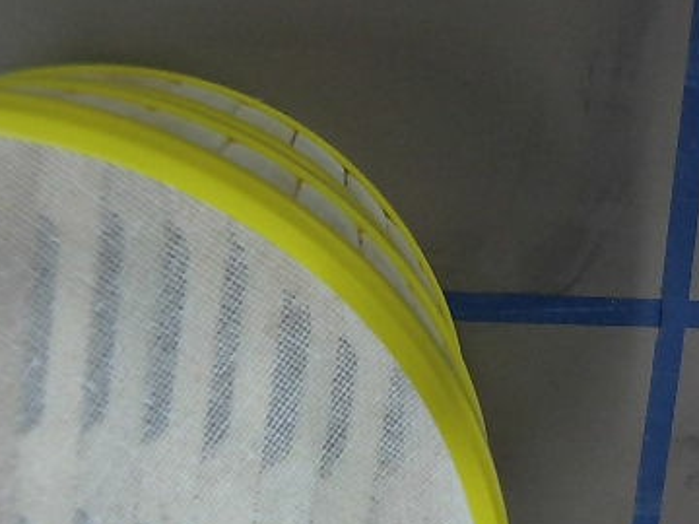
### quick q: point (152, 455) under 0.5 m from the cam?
Yes

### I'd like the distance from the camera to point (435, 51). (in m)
0.276 m

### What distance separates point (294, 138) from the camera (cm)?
25.7 cm

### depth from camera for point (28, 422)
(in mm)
215 mm

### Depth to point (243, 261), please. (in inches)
8.0 in

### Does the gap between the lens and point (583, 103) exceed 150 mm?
Yes

